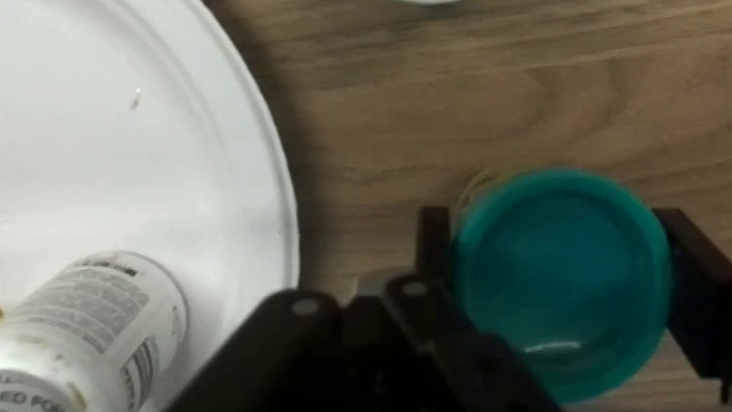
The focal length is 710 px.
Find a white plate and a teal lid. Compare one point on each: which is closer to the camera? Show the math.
White plate: pixel (36, 116), depth: about 22.6 cm
Teal lid: pixel (563, 278), depth: about 15.9 cm
Depths: 15.9 < 22.6
Answer: teal lid
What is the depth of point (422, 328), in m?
0.111
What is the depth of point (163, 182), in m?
0.231
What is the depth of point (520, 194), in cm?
15.4
